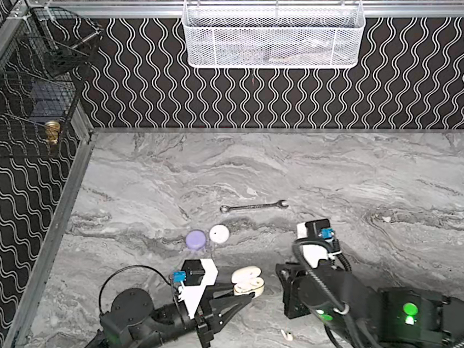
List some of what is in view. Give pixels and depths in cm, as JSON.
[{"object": "white earbud charging case", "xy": [216, 230], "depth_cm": 100.4}, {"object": "purple earbud charging case", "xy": [196, 239], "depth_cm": 98.2}, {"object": "silver combination wrench", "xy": [281, 203], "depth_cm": 106.1}, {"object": "brass padlock in basket", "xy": [52, 127], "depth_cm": 83.2}, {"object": "black wire basket", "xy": [26, 104], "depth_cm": 94.9}]
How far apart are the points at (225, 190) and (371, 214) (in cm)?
38.6
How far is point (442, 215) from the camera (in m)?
1.047
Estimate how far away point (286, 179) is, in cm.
111.5
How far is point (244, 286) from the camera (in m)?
0.694
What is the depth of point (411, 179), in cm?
112.4
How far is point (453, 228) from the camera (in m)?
1.028
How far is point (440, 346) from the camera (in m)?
0.461
